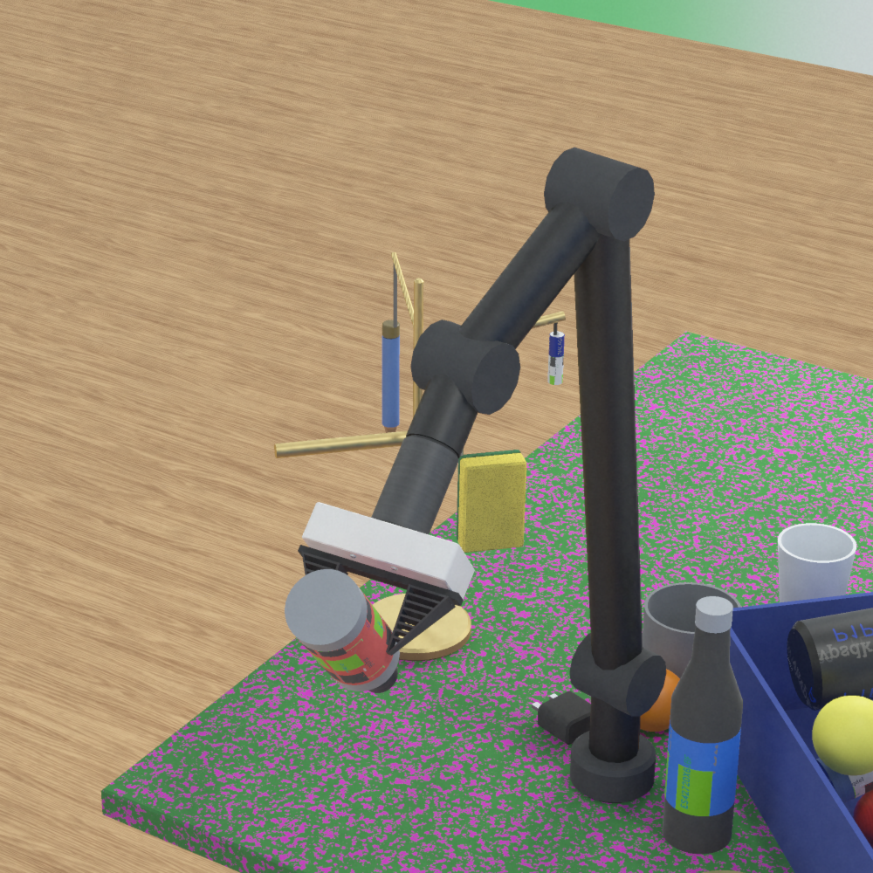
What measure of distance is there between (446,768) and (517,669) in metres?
0.178

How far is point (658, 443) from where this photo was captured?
2674mm

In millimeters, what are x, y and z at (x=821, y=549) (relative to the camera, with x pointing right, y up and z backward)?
(377, -111, -2297)

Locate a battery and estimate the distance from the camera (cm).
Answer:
(556, 358), 220.2 cm

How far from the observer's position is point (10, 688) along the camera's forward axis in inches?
150.84

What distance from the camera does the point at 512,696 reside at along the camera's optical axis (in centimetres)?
221.6

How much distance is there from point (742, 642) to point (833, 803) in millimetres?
290

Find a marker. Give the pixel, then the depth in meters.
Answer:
[390,375], 2.283 meters

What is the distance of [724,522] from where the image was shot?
2515mm

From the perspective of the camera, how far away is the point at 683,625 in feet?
7.403

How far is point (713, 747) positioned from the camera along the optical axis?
1.954 m

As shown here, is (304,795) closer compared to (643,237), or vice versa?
(304,795)

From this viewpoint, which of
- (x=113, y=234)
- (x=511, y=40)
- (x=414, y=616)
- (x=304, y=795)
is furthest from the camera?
(x=511, y=40)

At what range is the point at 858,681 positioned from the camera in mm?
2038

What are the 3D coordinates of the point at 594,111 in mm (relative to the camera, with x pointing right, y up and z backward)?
(428, 879, -6330)

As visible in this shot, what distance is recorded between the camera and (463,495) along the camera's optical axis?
6.678ft

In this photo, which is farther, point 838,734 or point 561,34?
point 561,34

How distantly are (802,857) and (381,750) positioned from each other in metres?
0.402

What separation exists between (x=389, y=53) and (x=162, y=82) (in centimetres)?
68.2
